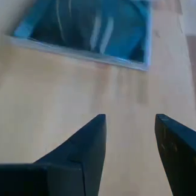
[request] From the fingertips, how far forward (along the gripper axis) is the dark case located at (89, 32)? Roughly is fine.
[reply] The dark case located at (89, 32) is 13 cm ahead.
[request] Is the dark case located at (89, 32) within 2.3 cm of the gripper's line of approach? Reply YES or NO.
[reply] NO.
